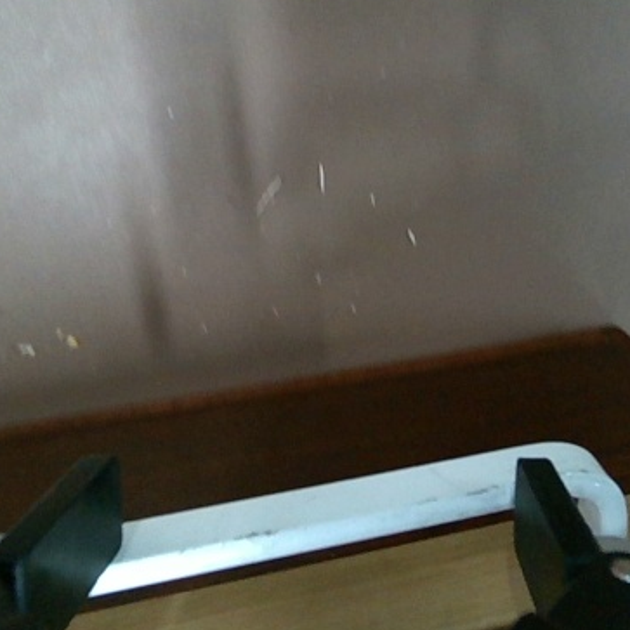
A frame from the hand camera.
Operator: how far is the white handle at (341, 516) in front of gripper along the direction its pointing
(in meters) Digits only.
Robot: 0.007
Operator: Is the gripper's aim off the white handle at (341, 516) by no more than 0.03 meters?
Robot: Yes
